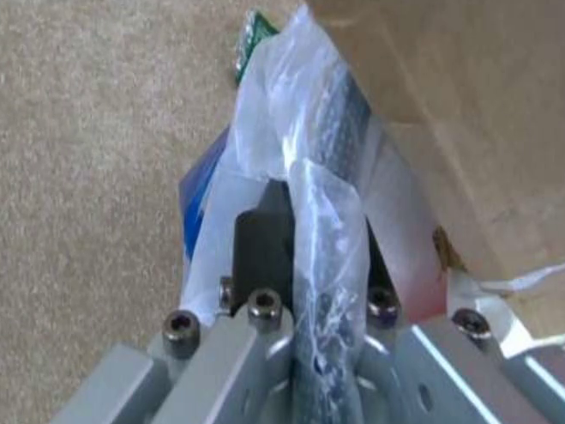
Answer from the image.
[request] Can you see whether the spot at pixel (133,196) or the spot at pixel (34,338) is farther from the camera?
[reply] spot at pixel (133,196)
[request] The spot at pixel (104,220) — depth? Report lengths in cm.
[reply] 42.7
[request] Work out how far the spot at pixel (165,62) is from the camera's viewpoint. Report lengths in cm.
[reply] 50.9
[request] Give the depth of the spot at pixel (131,240) relative to the camera. Report lengths in cm.
[reply] 43.3
[request] Calculate the distance from the spot at pixel (104,220) to the spot at pixel (133,196). Report lengths in cm.
[reply] 3.7
[request] the depth at the spot at pixel (150,260)? Report lengths in cm.
[reply] 43.5
[request] What distance is the spot at pixel (171,182) from the camera at? Report lengths in cm.
[reply] 46.9
